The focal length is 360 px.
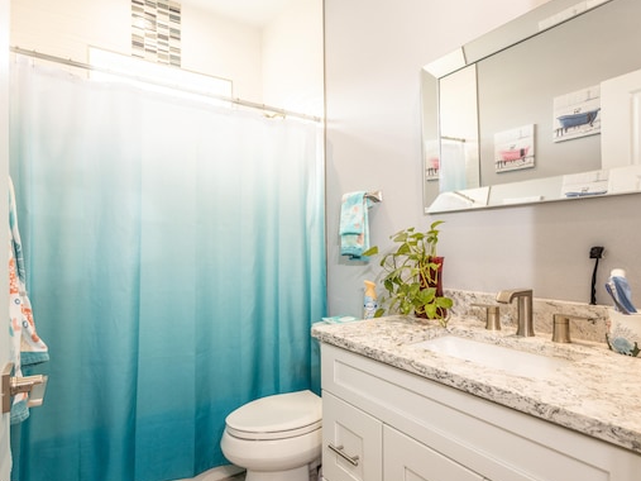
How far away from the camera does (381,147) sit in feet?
5.56

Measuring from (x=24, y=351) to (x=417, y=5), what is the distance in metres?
1.93

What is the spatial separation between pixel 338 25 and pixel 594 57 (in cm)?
134

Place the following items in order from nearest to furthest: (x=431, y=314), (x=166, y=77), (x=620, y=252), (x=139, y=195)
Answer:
1. (x=620, y=252)
2. (x=431, y=314)
3. (x=139, y=195)
4. (x=166, y=77)

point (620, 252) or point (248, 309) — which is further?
point (248, 309)

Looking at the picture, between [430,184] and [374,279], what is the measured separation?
0.53 meters

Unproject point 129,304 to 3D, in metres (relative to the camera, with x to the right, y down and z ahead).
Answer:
(-0.79, 0.27, 1.49)

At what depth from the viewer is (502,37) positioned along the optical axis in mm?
1194

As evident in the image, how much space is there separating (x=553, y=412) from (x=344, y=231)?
1.21m

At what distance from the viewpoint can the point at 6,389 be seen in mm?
588

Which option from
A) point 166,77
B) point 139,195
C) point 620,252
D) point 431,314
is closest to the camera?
point 620,252

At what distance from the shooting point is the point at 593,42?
100cm

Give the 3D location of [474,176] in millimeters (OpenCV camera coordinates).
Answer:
(560, -231, 1296)

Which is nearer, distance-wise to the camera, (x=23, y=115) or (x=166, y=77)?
(x=23, y=115)

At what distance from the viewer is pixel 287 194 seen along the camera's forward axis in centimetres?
191

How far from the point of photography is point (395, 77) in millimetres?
1613

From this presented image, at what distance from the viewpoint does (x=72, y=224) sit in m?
1.40

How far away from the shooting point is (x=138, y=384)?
1.52 metres

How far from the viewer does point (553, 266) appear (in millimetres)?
1086

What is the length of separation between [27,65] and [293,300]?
4.79ft

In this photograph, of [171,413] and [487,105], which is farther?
[171,413]

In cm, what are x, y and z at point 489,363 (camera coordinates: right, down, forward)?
(51, 37, 107)

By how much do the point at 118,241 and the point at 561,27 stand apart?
172 centimetres
